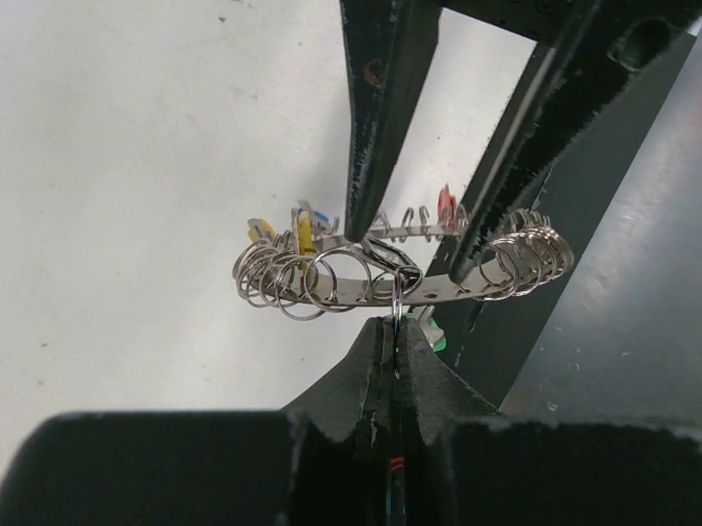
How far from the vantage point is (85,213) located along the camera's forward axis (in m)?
0.403

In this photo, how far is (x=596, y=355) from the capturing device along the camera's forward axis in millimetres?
443

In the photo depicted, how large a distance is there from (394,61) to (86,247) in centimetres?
37.7

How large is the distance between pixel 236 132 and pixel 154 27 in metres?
0.093

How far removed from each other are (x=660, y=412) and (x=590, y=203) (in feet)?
0.790

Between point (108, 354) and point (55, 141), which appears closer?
point (55, 141)

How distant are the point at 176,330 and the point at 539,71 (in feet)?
1.283

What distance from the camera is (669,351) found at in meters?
0.445

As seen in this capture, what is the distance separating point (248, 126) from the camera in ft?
1.281

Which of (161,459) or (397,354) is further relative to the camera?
(397,354)

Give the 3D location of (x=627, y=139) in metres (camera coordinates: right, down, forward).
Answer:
(0.243, -0.109, 0.394)

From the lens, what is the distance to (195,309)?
16.65 inches

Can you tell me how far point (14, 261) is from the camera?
1.348 feet

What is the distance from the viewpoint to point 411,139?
394 mm

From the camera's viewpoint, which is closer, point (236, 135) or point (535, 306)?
point (236, 135)

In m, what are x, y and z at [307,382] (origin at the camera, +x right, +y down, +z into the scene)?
(-0.039, 0.110, 0.441)

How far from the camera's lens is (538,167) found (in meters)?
0.106
